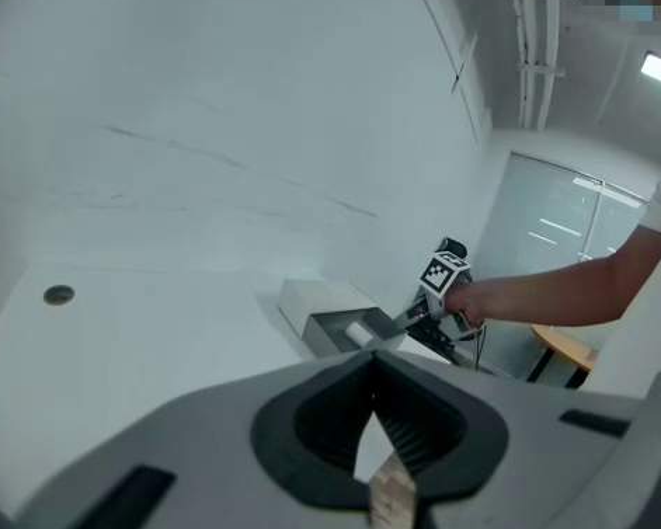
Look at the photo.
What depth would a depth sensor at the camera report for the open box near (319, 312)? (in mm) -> 466
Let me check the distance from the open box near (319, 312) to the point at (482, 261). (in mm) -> 2386
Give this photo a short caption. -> Wrist view of a gripper and an open box
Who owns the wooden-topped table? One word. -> Unknown
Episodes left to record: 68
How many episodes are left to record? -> 68 episodes
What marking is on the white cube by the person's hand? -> It has a black and white square pattern, like a fiducial marker.
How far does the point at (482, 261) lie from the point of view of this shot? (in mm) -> 2061
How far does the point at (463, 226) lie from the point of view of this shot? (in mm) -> 2180
